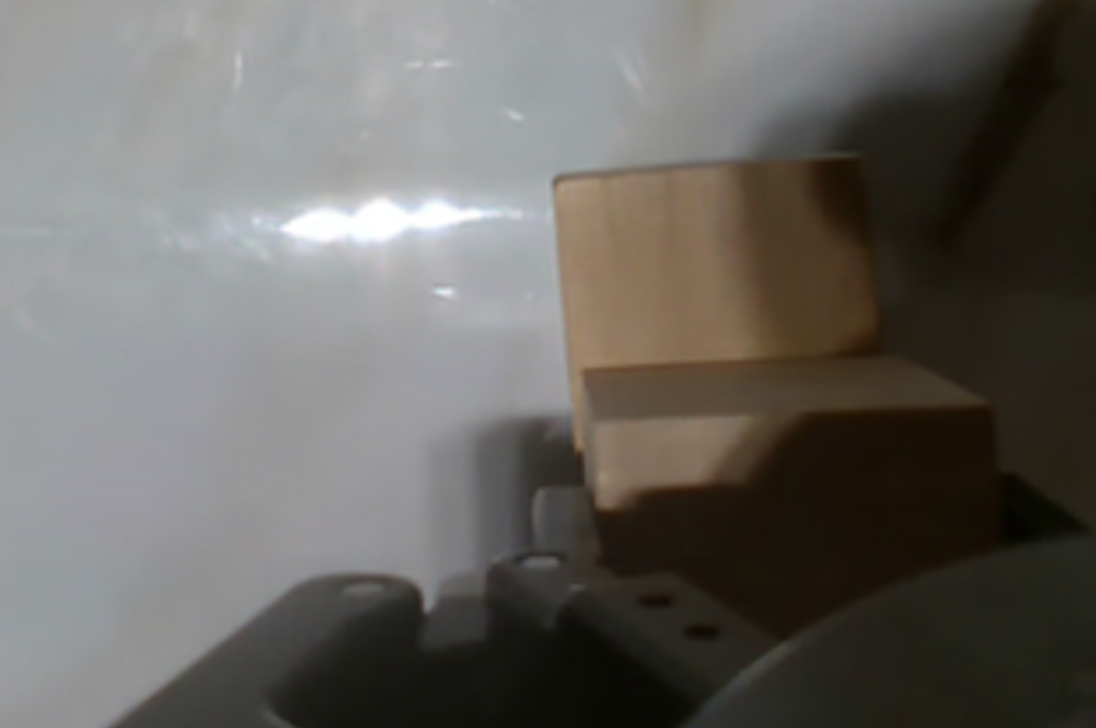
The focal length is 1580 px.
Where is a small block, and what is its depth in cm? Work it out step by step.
Pixel: (716, 267)
Endpoints: (565, 300), (872, 269)
Apparent size = sqrt((872 - 565)^2 + (300 - 269)^2) = 309 px
Physical size: about 4.6 cm
Depth = focal length * physical size / apparent size = 1580 * 4.6 / 309 = 23.5 cm
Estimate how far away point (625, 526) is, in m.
0.189
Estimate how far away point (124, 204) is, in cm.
29.2
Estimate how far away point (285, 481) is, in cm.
29.1
